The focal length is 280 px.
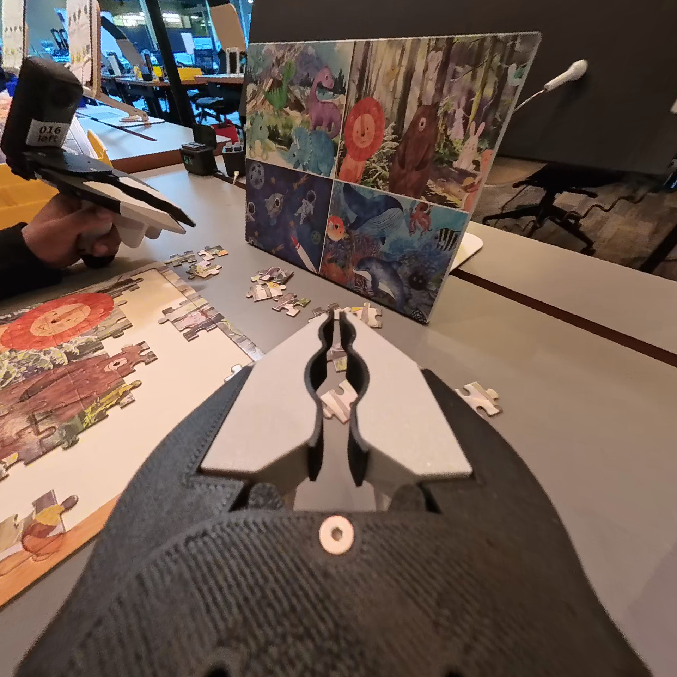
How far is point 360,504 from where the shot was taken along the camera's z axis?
182mm

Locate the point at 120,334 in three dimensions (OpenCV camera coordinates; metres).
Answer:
(-0.225, -0.004, 0.293)

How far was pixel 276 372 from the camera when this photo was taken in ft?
0.303

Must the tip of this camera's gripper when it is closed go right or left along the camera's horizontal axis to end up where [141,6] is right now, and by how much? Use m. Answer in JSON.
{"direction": "left", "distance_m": 2.983}

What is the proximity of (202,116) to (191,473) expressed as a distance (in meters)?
5.615

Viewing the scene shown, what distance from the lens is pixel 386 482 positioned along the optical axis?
7.1cm

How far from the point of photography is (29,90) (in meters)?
0.272

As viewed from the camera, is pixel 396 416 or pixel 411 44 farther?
pixel 411 44

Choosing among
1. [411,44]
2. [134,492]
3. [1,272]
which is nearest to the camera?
[134,492]

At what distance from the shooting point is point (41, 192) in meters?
0.419

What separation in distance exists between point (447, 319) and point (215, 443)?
0.933 feet

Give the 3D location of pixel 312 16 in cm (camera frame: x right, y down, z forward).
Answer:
(-2.9, -35.1, 31.0)

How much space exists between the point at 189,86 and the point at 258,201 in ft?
14.261

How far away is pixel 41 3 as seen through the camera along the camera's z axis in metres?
4.068

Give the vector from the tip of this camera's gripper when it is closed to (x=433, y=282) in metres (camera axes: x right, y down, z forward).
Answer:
(0.093, -0.041, 0.126)

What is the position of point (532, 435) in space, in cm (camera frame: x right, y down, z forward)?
(14.6, 7.3, 21.3)

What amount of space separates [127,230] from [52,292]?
0.401 feet

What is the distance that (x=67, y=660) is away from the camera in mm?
39

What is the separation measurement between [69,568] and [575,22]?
47.0cm

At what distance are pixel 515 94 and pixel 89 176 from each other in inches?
16.63

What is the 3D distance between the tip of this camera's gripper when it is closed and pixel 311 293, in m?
0.198

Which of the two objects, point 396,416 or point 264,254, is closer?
point 396,416

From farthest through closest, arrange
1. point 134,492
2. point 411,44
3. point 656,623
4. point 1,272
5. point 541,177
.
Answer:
point 541,177, point 1,272, point 411,44, point 656,623, point 134,492

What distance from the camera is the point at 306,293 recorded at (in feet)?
1.128

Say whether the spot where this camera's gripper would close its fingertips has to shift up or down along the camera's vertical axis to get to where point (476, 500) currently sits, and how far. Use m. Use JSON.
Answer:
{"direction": "down", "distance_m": 0.048}

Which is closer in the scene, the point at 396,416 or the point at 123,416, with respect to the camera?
the point at 396,416

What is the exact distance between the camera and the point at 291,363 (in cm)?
9.6
